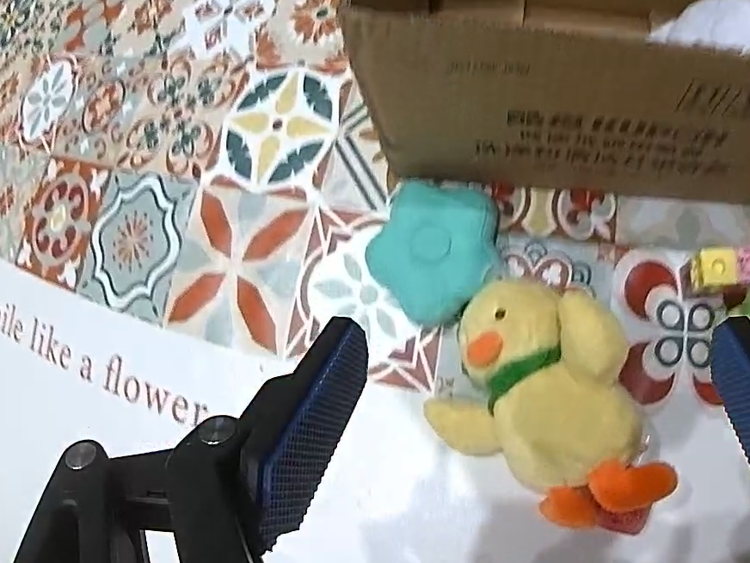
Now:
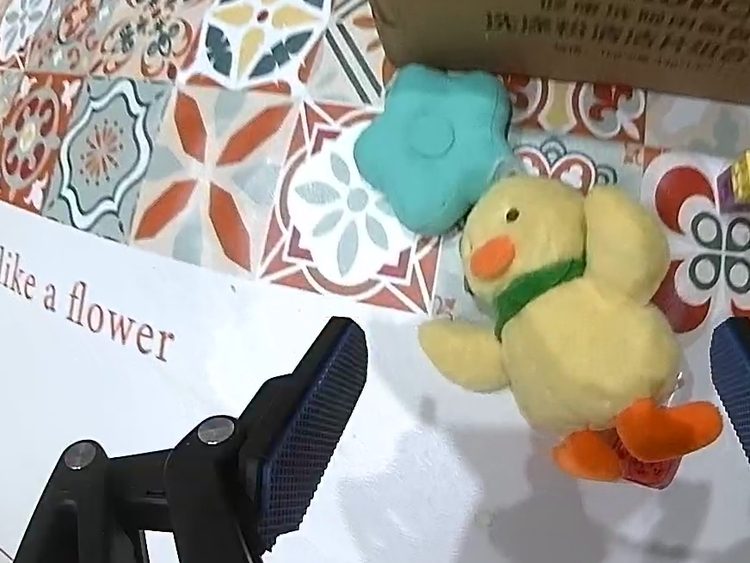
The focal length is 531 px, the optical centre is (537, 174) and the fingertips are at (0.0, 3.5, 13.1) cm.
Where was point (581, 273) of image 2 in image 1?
[557, 360]
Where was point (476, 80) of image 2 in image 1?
[467, 195]
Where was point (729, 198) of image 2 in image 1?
[689, 288]
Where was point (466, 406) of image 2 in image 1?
[466, 468]
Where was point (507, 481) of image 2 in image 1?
[502, 530]
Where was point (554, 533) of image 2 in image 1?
out of view
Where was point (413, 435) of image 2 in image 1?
[420, 490]
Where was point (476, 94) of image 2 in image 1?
[468, 208]
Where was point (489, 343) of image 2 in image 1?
[484, 416]
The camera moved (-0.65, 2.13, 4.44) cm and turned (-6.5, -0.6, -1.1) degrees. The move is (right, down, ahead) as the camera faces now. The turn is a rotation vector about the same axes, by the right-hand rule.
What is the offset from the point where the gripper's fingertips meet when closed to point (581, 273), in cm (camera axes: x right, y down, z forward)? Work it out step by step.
Match in image 1: (557, 360)
Lens distortion: small
With the camera's turn undone = (557, 360) rotated by (6.5, 0.6, 1.1) degrees = (559, 295)
Disparity in x = 559 - 581 = -22 px
Pixels from centre = 559 - 537 = 22 px
Depth = (focal length * move right - pixels from centre * move ahead) / disparity = (531 * (-0.65) - 22 * 4.44) / (-22) = (-345.15 - 97.68) / (-22) = -442.83 / (-22) = 20.1 cm
Right of the camera = (x - centre x) * depth / focal length = (581 - 537) * 20.1 / 531 = 1.7 cm
Down from the camera = (y - centre y) * depth / focal length = (273 - 174) * 20.1 / 531 = 3.7 cm
From the fingertips = (right, down, depth) - fingertips = (1.7, 3.7, 20.1) - (0.0, 3.5, 13.1) = (1.7, 0.2, 7.0) cm
Between the fingers? no
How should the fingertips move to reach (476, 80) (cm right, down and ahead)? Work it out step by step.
Match in image 1: (467, 195)
Lens distortion: small
With the camera's turn undone = (467, 195) rotated by (6.5, 0.6, 1.1) degrees = (473, 133)
Disparity in y = 133 - 80 = 53 px
Pixels from centre = 133 - 174 = -41 px
Depth = (focal length * move down - pixels from centre * move ahead) / disparity = (531 * 2.13 - (-41) * 4.44) / 53 = (1131.03 - (-182.04)) / 53 = 1313.07 / 53 = 24.8 cm
Right of the camera = (x - centre x) * depth / focal length = (476 - 537) * 24.8 / 531 = -2.8 cm
Down from the camera = (y - centre y) * depth / focal length = (80 - 174) * 24.8 / 531 = -4.4 cm
From the fingertips = (right, down, depth) - fingertips = (-2.8, -4.4, 24.8) - (0.0, 3.5, 13.1) = (-2.8, -7.9, 11.7) cm
Between the fingers? no
